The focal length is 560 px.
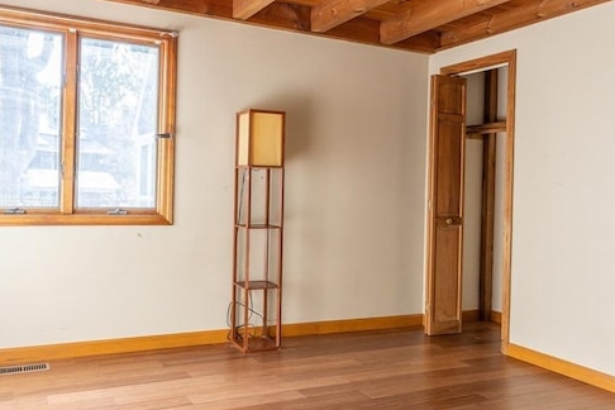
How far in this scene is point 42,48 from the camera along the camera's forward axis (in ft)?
11.6

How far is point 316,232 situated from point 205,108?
4.31 feet

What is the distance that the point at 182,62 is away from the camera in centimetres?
394

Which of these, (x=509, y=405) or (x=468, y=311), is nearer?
(x=509, y=405)

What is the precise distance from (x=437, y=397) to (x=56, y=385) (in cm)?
215

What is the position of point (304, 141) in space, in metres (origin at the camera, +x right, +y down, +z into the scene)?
(-0.03, -0.50, 4.43)

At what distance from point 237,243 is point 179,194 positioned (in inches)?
22.6

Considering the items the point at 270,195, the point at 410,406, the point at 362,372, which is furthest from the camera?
the point at 270,195

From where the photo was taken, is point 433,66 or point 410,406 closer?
point 410,406

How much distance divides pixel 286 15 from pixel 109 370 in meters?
2.80

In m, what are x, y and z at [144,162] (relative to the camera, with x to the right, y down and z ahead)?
(-1.14, -0.30, 3.90)

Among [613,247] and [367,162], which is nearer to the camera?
[613,247]

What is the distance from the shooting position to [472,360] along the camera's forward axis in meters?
4.03

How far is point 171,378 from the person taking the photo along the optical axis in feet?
11.0

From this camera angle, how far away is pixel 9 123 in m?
3.47

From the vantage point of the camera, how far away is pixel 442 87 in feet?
15.6

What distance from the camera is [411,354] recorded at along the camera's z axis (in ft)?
13.4

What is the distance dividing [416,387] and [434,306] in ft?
4.65

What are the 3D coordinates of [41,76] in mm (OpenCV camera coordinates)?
(-1723, -831, 3545)

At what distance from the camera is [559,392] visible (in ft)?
11.2

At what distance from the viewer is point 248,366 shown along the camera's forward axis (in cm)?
366

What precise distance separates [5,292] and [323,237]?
2305 mm

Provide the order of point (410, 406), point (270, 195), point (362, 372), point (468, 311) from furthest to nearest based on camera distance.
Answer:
point (468, 311) > point (270, 195) > point (362, 372) > point (410, 406)
